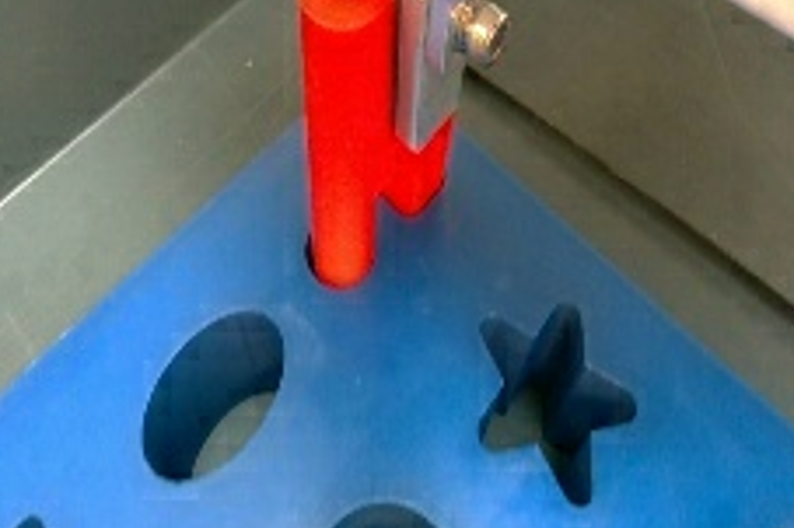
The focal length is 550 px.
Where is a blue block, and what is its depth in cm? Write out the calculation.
Pixel: (75, 477)
Edges: (15, 384), (739, 384)
Span in the image = 739 - 15 = 724 px
Real span ≈ 21.4 cm
Depth = focal length · real span / span in the image = 550 · 21.4 / 724 = 16.3 cm
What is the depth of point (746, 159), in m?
0.221
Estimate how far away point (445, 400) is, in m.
0.158
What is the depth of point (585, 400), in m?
0.170
